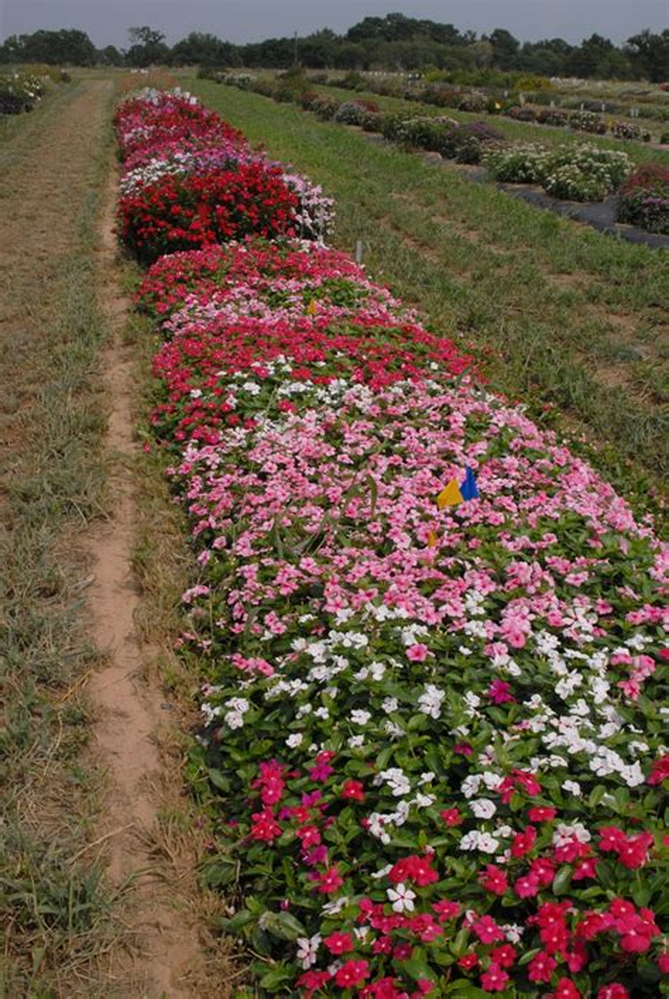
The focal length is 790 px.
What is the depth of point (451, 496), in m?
3.525
